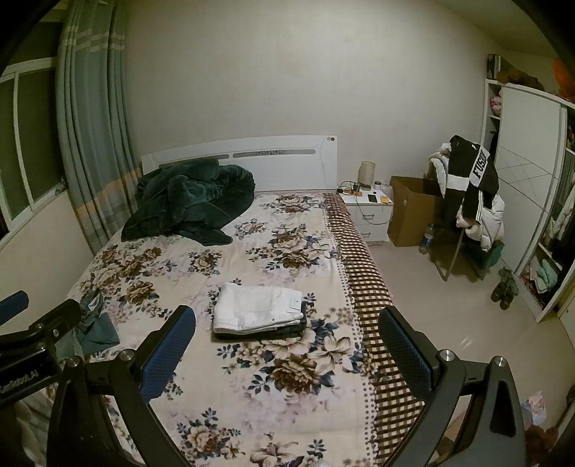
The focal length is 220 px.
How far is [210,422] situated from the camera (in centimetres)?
47.3

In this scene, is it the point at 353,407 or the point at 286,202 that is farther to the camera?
the point at 286,202

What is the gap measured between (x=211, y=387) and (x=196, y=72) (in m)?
2.122

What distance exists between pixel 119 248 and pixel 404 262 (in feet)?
7.329

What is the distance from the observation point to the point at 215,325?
0.674 m

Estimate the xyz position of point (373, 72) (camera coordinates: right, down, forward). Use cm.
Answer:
(75.0, -144.9, 135.8)

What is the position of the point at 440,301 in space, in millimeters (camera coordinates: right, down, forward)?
(1192, 449, 1363)

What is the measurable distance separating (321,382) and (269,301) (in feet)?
1.091

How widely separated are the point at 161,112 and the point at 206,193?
41.56 inches

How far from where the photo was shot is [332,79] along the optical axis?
1428 millimetres

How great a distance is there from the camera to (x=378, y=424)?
449mm

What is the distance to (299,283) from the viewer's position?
0.938m

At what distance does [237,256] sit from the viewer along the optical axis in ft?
3.676

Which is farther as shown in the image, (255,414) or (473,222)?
(473,222)

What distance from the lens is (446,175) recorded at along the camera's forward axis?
1355 mm

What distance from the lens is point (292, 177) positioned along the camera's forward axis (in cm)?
184.9

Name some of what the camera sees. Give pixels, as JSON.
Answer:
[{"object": "black jacket", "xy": [474, 172]}]

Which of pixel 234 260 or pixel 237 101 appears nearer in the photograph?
pixel 234 260
